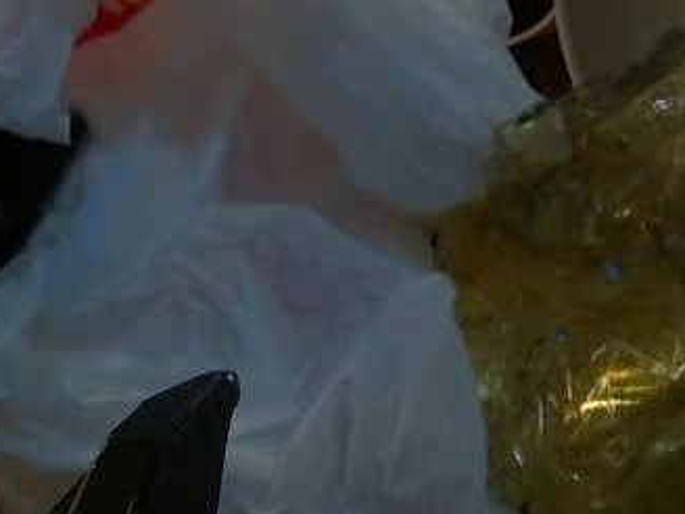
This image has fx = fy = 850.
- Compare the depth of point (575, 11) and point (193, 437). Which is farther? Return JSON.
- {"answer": "point (575, 11)"}
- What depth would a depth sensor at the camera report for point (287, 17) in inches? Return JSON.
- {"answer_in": 4.8}
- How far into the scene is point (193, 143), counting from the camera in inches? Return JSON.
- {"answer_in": 5.7}
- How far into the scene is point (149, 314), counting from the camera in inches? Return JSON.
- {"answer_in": 5.5}
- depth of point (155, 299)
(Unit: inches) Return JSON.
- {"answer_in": 5.6}
